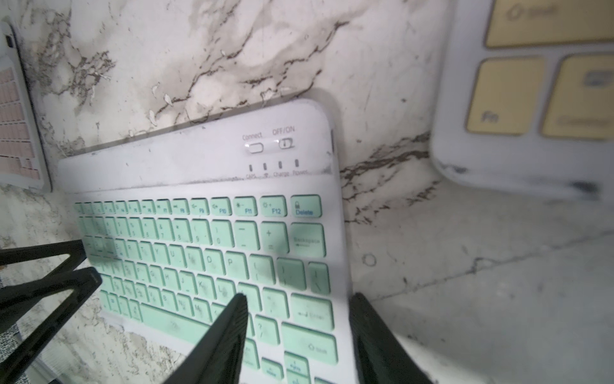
> Relative to the gripper, how far over to the left or right is the green keyboard at (180,252)?
Just about 8 cm left.
> Relative to the gripper, how far over to the left or right is the yellow keyboard at (523,128)?
Just about 6 cm right.
> How much farther forward along the gripper's pointing direction is the green keyboard at (180,252) than the fingertips?
4 cm ahead.
